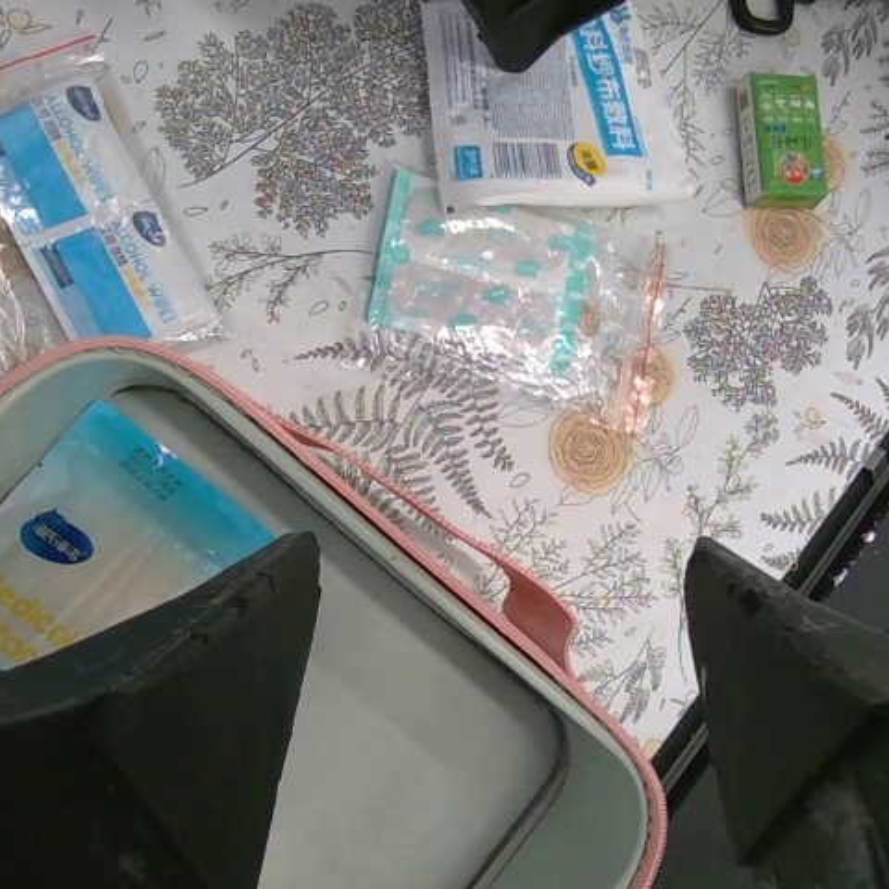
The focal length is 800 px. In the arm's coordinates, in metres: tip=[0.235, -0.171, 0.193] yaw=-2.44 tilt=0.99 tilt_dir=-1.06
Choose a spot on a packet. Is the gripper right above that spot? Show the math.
Packet: pixel (554, 134)
Spot straight below the gripper: (410, 541)
Offset right in the picture ≈ 0.069 m
Offset up in the picture ≈ 0.168 m
Picture right, in the arm's axes = (cos(yaw), sin(yaw)) = (cos(-2.44), sin(-2.44)) = (-0.764, -0.645)
Picture up, in the arm's axes = (-sin(yaw), cos(yaw)) = (0.645, -0.764)
Move = offset right × picture right + offset up × picture up = 0.069 × (-0.764, -0.645) + 0.168 × (0.645, -0.764) = (0.056, -0.173) m
Target = tip + move = (0.235, -0.171) + (0.056, -0.173) = (0.291, -0.344) m
Distance to move = √(0.056² + (-0.173)²) = 0.182 m
Lined up (within 0.02 m)? 0.182 ≥ 0.02, so no
